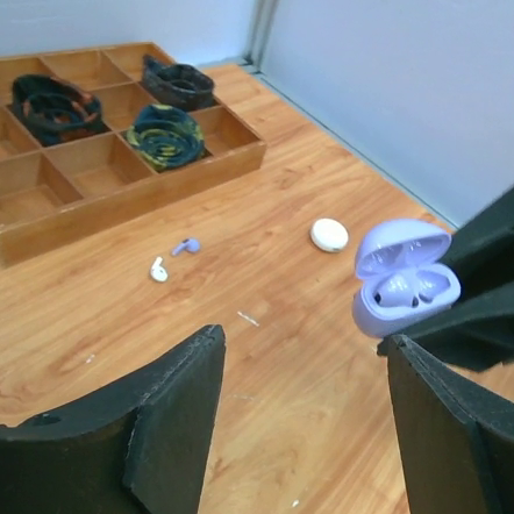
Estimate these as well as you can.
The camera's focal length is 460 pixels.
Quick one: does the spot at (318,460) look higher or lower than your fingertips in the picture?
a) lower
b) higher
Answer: a) lower
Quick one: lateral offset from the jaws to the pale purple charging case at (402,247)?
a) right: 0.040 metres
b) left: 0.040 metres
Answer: a) right: 0.040 metres
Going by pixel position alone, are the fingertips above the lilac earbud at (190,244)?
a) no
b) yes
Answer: a) no
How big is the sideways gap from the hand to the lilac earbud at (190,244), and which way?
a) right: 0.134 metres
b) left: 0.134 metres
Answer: b) left: 0.134 metres
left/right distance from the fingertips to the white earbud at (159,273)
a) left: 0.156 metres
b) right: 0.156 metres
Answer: a) left: 0.156 metres
